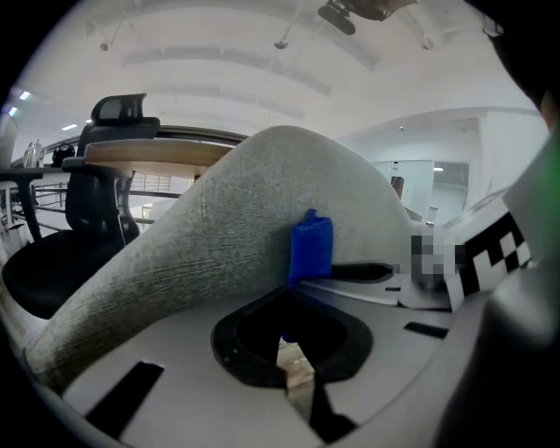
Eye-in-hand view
### the depth at the spot at 401,175, in metres? Just the number.
1.33

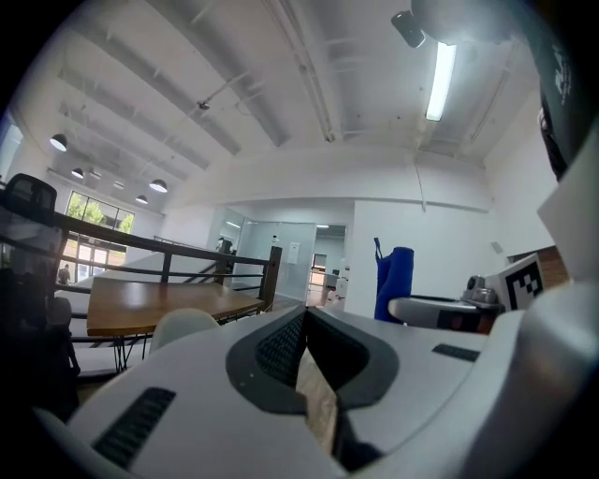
### the depth at the spot at 258,228, in metres? Just the number.
4.99

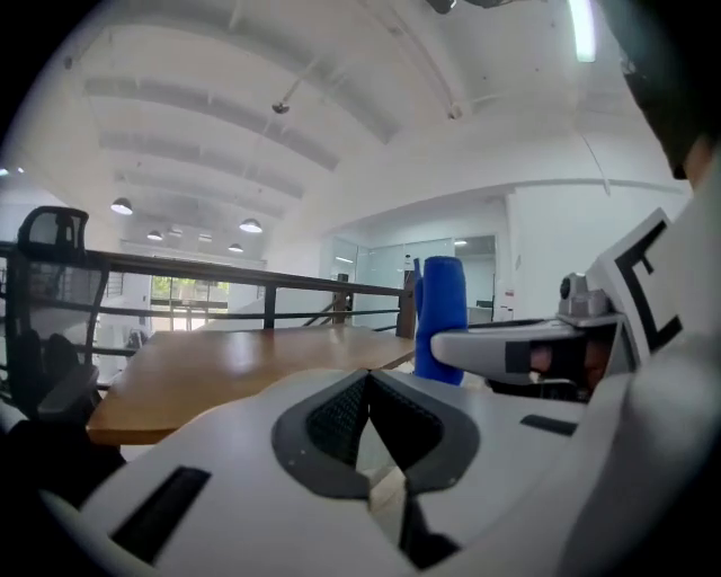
### the depth at the spot at 370,192, in metres? Just the number.
2.58

